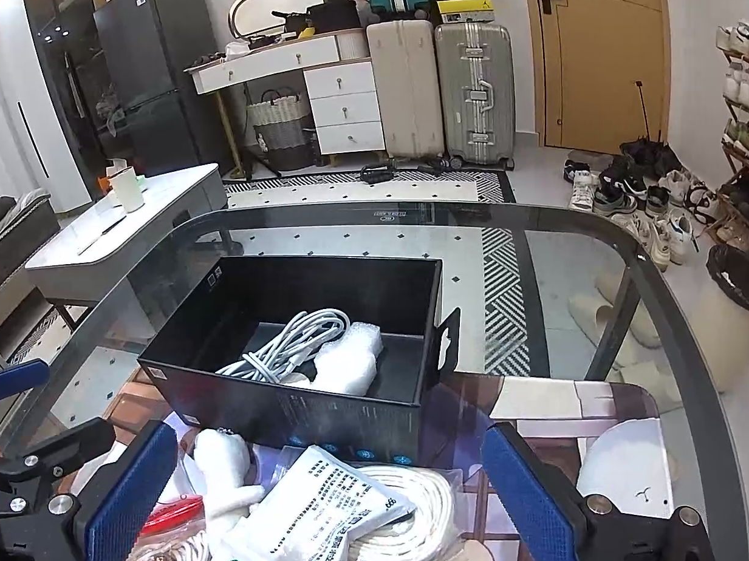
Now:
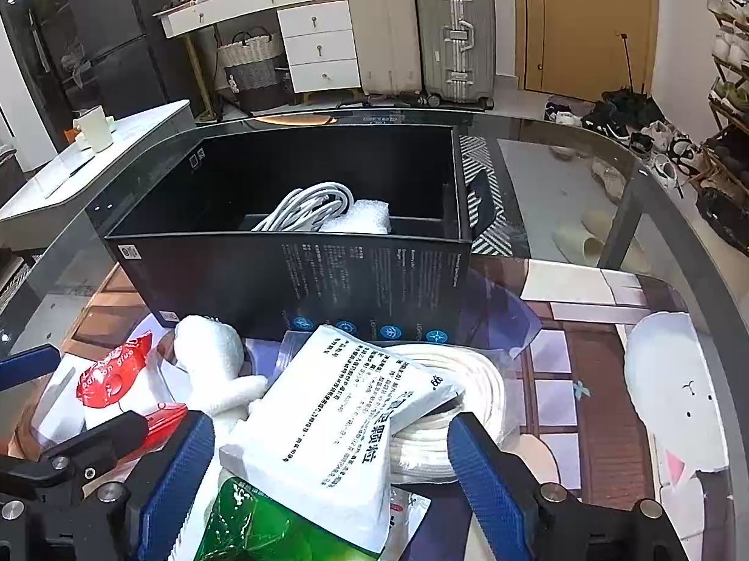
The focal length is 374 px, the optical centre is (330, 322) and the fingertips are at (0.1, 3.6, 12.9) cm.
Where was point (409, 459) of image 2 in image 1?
[363, 558]
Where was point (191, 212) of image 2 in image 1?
[209, 323]
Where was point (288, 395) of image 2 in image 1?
[278, 503]
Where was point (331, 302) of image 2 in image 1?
[318, 429]
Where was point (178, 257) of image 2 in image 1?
[199, 385]
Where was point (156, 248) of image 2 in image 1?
[179, 375]
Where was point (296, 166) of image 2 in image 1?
[301, 287]
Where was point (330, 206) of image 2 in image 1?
[328, 334]
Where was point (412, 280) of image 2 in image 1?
[376, 425]
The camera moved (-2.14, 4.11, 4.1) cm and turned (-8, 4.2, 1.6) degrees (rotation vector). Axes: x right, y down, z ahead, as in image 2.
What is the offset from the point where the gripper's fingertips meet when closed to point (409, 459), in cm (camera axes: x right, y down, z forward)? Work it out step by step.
Same point in image 1: (363, 558)
Lens distortion: noticeable, but triangulation still works here
Corrected for the turn = (363, 558) rotated by (8, -4.2, -1.6) degrees = (339, 489)
Shift in x = 339 - 409 = -70 px
Pixels from centre = 339 - 330 = 9 px
Depth = (focal length · move right - pixels from centre · move ahead) / shift = (374 · (-2.14) - 9 · 4.1) / (-70) = (-800.36 - 36.9) / (-70) = -837.26 / (-70) = 12.0 cm
Right of the camera ≈ 2.7 cm
Down from the camera ≈ 4.7 cm
Offset = (right, down, depth) - fingertips = (2.7, 4.7, 12.0) - (0.1, 3.6, 12.9) = (2.6, 1.1, -0.9) cm
Is that point where the fingertips would close? maybe
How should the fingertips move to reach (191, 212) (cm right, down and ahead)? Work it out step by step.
Same point in image 1: (209, 323)
Lens distortion: too large to triangulate
Depth by eye ≈ 23.3 cm
Right of the camera ≈ -9.4 cm
Down from the camera ≈ -7.4 cm
Offset = (right, down, depth) - fingertips = (-9.4, -7.4, 23.3) - (0.1, 3.6, 12.9) = (-9.5, -11.0, 10.4) cm
Is that point where the fingertips would close? no
